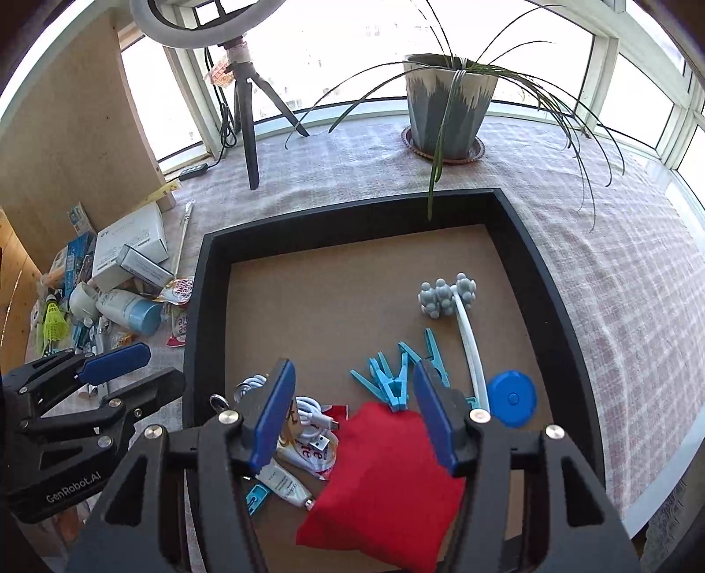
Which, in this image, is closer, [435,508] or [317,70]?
[435,508]

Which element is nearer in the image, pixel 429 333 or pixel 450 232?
pixel 429 333

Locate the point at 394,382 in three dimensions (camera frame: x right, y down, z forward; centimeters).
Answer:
(2.9, 6.3, 18.3)

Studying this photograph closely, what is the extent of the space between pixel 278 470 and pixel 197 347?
11.8cm

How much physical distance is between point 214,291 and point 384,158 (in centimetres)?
28.6

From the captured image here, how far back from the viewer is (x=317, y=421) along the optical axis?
0.177 metres

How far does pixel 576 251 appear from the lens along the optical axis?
0.254m

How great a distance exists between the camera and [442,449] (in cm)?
7.1

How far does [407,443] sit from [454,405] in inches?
3.54

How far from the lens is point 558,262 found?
0.815 ft

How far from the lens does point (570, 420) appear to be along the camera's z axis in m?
0.151

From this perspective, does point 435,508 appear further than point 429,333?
No

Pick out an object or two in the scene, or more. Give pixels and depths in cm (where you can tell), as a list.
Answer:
- blue disc [513,399]: 17.6 cm
- counter [617,273]
- white cable [309,408]
- black tray [547,282]: 18.7 cm
- red pouch [388,476]: 13.9 cm

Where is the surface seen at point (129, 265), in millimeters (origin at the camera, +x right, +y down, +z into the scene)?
(-234, -30, 211)

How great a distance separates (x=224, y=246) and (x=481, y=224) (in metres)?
0.283

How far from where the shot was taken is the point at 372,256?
26.9 cm

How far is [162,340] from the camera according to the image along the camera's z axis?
246 millimetres

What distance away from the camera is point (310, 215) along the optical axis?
0.808 ft
